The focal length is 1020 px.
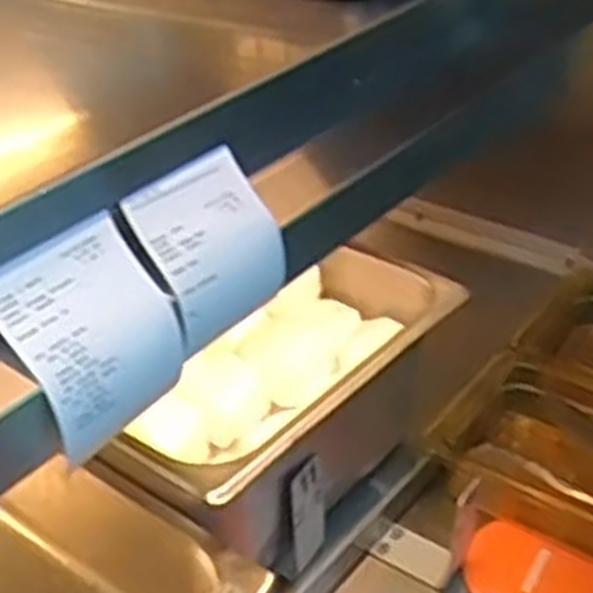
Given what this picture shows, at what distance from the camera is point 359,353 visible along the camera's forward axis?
2.916ft

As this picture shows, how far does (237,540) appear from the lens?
0.752 meters

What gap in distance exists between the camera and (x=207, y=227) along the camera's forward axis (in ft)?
1.662

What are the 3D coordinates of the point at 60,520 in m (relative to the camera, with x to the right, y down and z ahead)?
(-0.184, 0.175, 0.803)

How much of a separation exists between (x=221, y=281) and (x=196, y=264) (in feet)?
0.054

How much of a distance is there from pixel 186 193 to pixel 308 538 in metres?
0.365

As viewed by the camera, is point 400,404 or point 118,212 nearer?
point 118,212

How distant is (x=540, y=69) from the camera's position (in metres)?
1.005

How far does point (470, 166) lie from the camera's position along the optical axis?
1128mm

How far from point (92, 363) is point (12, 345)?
0.036 meters

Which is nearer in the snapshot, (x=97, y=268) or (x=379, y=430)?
(x=97, y=268)

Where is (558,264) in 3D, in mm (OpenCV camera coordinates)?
(293, -37, 1174)

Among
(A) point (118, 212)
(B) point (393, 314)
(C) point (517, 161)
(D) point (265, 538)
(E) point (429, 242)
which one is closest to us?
(A) point (118, 212)

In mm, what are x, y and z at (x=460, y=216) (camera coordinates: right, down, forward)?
(190, -94, 1204)

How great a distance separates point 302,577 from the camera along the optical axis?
798mm

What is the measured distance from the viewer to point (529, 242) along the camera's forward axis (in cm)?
117.7

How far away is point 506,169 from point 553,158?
51 mm

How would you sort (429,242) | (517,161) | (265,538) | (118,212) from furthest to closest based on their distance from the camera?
1. (429,242)
2. (517,161)
3. (265,538)
4. (118,212)

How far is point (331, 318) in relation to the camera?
91.1cm

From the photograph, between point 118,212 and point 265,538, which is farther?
point 265,538

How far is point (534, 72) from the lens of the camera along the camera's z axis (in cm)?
100.8

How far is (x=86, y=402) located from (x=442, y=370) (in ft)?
3.094

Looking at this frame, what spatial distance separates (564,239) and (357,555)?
460 mm
